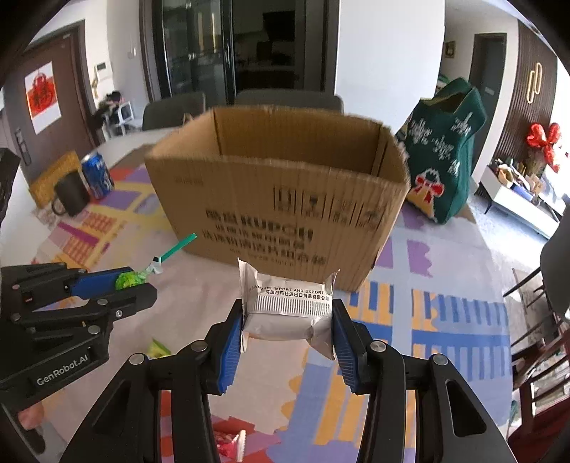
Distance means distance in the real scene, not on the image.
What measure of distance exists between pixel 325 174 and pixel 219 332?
0.357ft

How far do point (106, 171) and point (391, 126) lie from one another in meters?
1.413

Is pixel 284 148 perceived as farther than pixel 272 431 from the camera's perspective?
Yes

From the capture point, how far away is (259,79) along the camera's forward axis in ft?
8.631

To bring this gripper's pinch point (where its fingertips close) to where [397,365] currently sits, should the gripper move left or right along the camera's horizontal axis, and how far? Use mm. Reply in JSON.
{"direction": "right", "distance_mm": 36}

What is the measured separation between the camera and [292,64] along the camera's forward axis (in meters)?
2.456

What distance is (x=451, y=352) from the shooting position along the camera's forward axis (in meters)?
0.181

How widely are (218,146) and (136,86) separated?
200.0 centimetres

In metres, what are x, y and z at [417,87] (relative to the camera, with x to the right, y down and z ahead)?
(0.742, -0.908, 0.848)

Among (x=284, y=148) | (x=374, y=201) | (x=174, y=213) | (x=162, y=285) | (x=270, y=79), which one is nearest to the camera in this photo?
(x=374, y=201)

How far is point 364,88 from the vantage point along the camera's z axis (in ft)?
3.198

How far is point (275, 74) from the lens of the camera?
2.528 meters

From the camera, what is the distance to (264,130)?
0.261m

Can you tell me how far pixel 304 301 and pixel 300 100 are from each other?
67.1 centimetres

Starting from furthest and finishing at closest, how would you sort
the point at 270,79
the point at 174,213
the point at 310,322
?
the point at 270,79 → the point at 174,213 → the point at 310,322

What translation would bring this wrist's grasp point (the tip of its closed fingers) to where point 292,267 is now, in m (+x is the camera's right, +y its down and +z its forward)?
(0.003, -0.014, 0.098)

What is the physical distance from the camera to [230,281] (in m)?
0.251

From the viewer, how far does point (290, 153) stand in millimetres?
278

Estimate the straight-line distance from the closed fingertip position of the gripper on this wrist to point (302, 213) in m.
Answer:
0.071

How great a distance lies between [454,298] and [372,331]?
13.5 cm

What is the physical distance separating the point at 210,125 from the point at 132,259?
8.85 inches

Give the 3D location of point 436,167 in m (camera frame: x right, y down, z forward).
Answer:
(0.224, -0.117, 0.263)

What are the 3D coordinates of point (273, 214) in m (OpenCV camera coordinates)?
(-0.012, -0.025, 0.174)

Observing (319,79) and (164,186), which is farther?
(319,79)

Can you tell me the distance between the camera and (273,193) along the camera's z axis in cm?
15.7

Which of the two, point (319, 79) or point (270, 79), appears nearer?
point (319, 79)

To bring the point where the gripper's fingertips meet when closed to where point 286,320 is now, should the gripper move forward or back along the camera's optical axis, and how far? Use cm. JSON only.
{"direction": "back", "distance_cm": 3.0}
